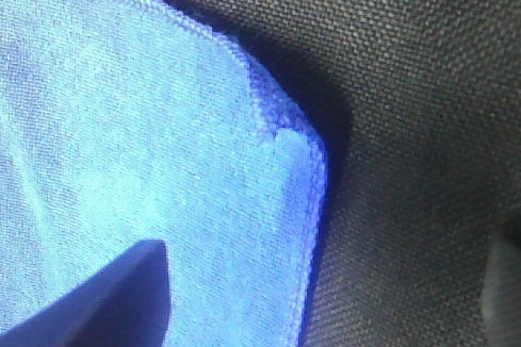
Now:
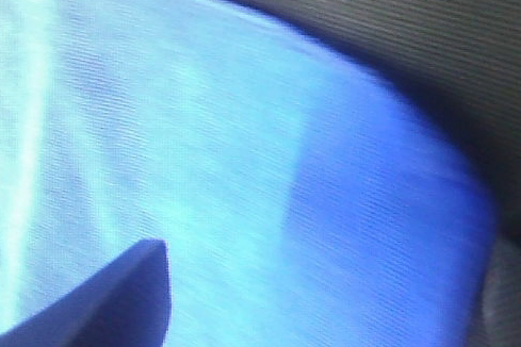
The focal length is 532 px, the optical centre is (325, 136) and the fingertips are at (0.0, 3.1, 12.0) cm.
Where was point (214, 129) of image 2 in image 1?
[118, 102]
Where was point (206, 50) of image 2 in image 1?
[106, 31]
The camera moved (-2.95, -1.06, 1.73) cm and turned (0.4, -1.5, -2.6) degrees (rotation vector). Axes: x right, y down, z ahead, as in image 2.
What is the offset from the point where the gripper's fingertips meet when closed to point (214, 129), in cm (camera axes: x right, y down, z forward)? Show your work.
Same point in image 1: (118, 102)
Lens distortion: small
With the camera's turn undone = (118, 102) rotated by (-0.4, 1.5, 2.6) degrees = (136, 97)
Parallax in x = 136 - 214 = -78 px
Pixels from centre = 136 - 325 = -189 px
Depth = (focal length · move right - pixels from centre · move ahead) / parallax = (532 · (-2.95) - (-189) · 1.73) / (-78) = (-1569.4 - (-326.97)) / (-78) = -1242.43 / (-78) = 15.9 cm
Right of the camera = (x - centre x) · depth / focal length = (214 - 325) · 15.9 / 532 = -3.3 cm
Down from the camera = (y - centre y) · depth / focal length = (129 - 136) · 15.9 / 532 = -0.2 cm
From the fingertips = (right, down, depth) - fingertips = (-3.3, -0.2, 15.9) - (0.0, 3.1, 12.0) = (-3.3, -3.3, 3.9) cm
Between the fingers? no
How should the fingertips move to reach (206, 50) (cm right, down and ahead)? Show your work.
Same point in image 1: (106, 31)
Lens distortion: small
With the camera's turn undone = (106, 31) rotated by (-0.4, 1.5, 2.6) degrees = (127, 27)
Parallax in x = 127 - 206 = -79 px
Pixels from centre = 127 - 325 = -198 px
Depth = (focal length · move right - pixels from centre · move ahead) / parallax = (532 · (-2.95) - (-198) · 1.73) / (-79) = (-1569.4 - (-342.54)) / (-79) = -1226.86 / (-79) = 15.5 cm
Right of the camera = (x - centre x) · depth / focal length = (206 - 325) · 15.5 / 532 = -3.5 cm
Down from the camera = (y - centre y) · depth / focal length = (50 - 136) · 15.5 / 532 = -2.5 cm
From the fingertips = (right, down, depth) - fingertips = (-3.5, -2.5, 15.5) - (0.0, 3.1, 12.0) = (-3.5, -5.6, 3.5) cm
Between the fingers? no
